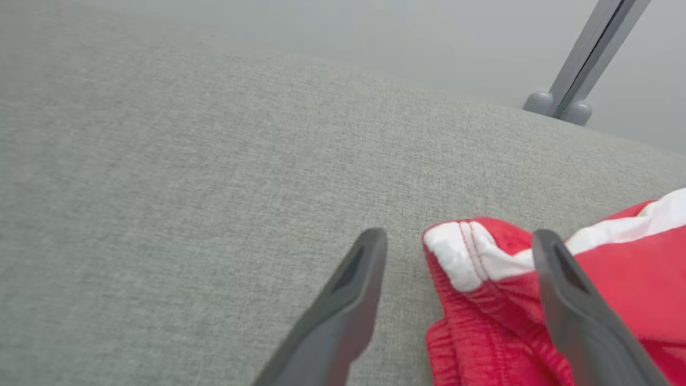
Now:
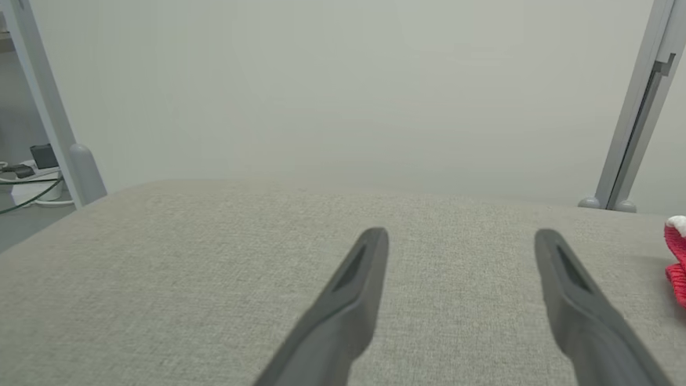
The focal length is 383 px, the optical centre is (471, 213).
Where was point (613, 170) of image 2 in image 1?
[578, 63]
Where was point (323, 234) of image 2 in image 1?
[101, 120]
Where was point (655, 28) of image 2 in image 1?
out of view
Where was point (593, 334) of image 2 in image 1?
on the gripper
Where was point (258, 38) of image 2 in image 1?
out of view
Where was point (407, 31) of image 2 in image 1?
out of view
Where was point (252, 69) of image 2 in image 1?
out of view
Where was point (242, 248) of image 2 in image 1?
out of view
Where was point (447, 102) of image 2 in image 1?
out of view
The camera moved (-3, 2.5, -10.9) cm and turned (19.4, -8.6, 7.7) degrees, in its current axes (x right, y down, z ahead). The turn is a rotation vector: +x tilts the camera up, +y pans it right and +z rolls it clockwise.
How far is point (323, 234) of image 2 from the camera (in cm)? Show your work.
In image 1: (101, 120)
Lens distortion: too large to triangulate
Estimated depth ≈ 31.5 cm
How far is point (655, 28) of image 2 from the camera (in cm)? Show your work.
In image 1: out of view, so can't triangulate
Estimated depth ≈ 57.7 cm
